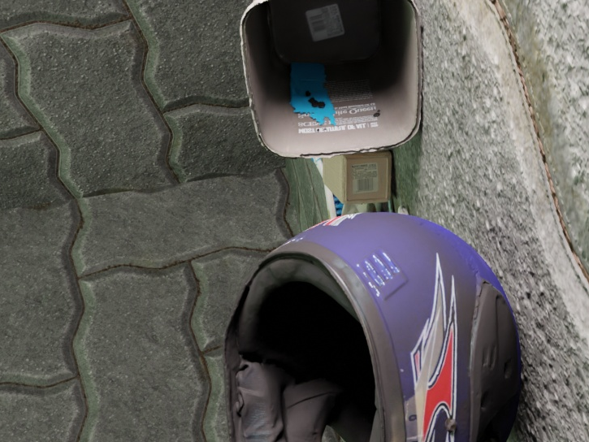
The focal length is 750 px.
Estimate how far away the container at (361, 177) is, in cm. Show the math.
Edge pixels: (322, 177), (392, 177)
Physical span: about 10.6 cm
Span in pixels = 392 - 322 = 70 px
Depth = focal length * physical span / span in pixels = 750 * 10.6 / 70 = 113.6 cm
